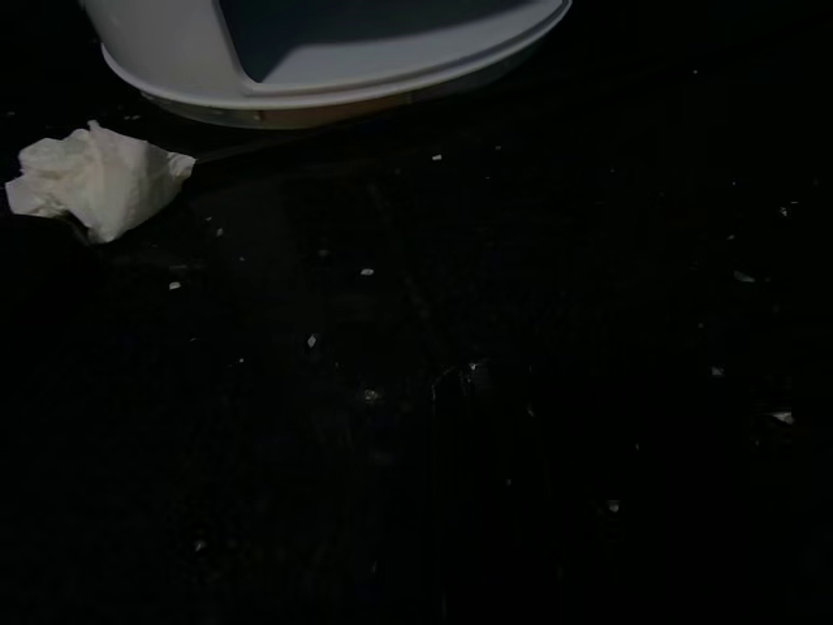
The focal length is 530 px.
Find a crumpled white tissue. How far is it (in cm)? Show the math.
Location: (98, 182)
Opposite edges: (82, 223), (115, 133)
Span in pixels = sqrt((115 - 82)**2 + (223 - 133)**2) = 96 px
True span ~ 4.0 cm
Distance = focal length * true span / span in pixels = 530 * 4.0 / 96 = 22.1 cm
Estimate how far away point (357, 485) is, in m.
0.146
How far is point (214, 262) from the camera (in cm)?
20.7
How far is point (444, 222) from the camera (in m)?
0.212
